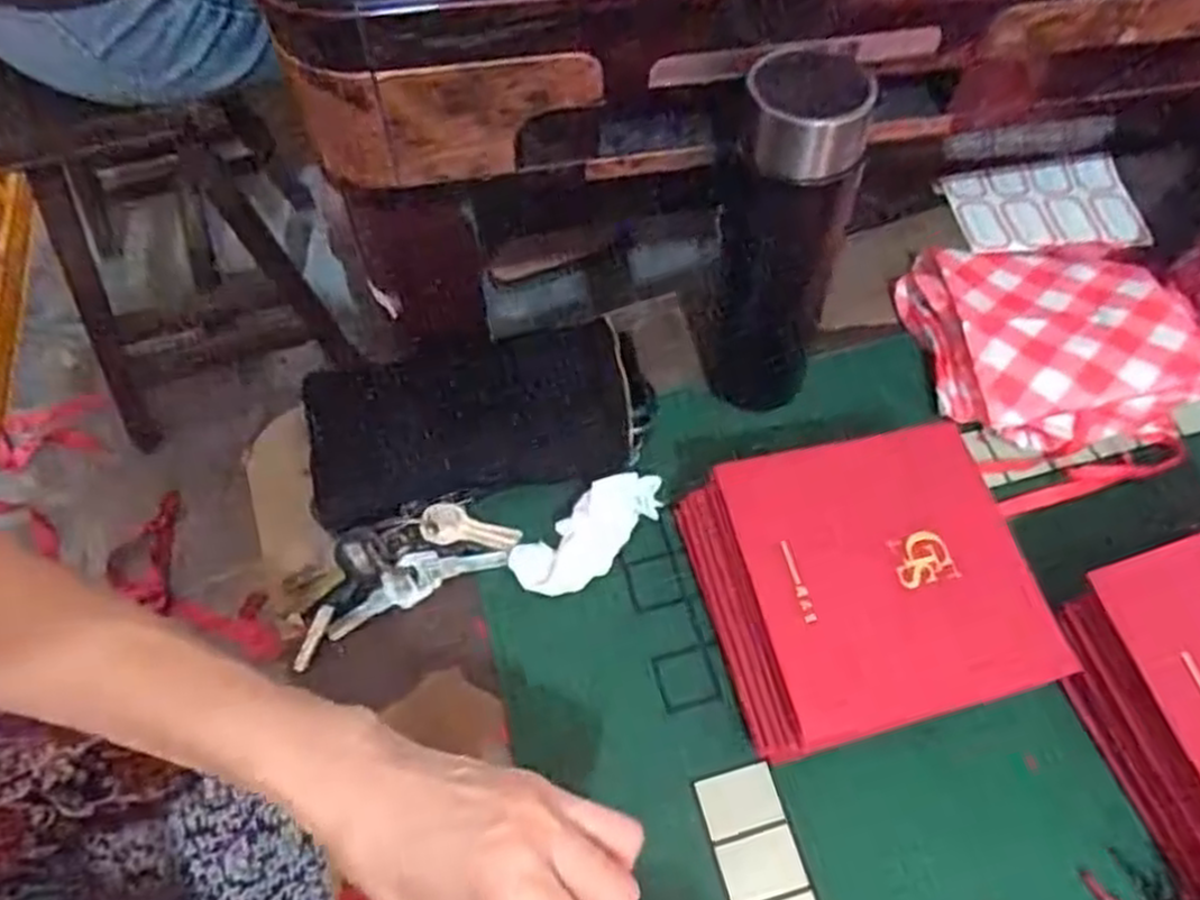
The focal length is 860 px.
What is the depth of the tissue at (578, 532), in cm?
48.3
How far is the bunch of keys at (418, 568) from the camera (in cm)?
48.1
